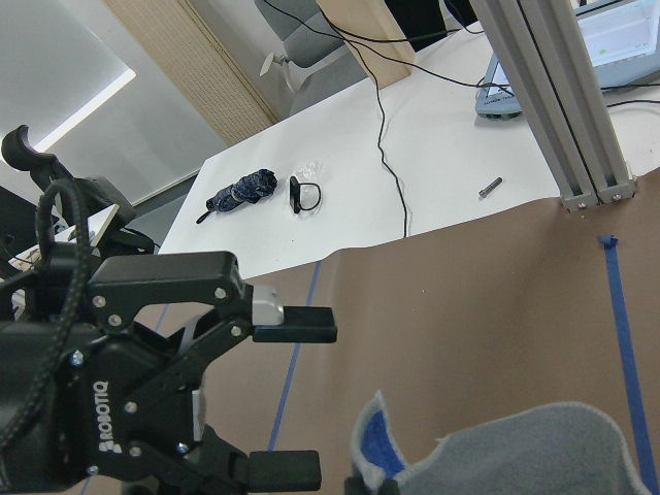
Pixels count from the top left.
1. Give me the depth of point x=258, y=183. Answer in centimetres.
118.8 centimetres
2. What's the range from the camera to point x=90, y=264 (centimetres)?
23.5 centimetres
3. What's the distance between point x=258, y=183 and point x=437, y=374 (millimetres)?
796 millimetres
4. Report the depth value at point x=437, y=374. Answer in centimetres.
51.0 centimetres
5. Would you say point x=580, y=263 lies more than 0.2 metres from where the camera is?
yes
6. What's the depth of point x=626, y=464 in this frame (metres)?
0.364 metres
